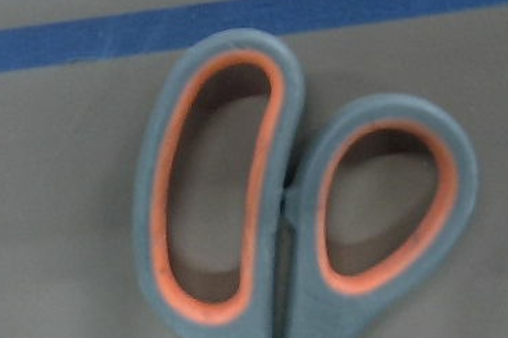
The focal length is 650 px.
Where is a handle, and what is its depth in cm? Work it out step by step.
Location: (228, 333)
Edge pixels: (134, 235), (273, 249)
Span in pixels = sqrt((273 - 134)^2 + (249 - 235)^2) = 140 px
True span: about 3.5 cm
Depth = focal length * true span / span in pixels = 650 * 3.5 / 140 = 16.2 cm
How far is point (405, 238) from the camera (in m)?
0.160
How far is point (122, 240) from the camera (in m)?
0.160
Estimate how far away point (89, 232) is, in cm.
16.0
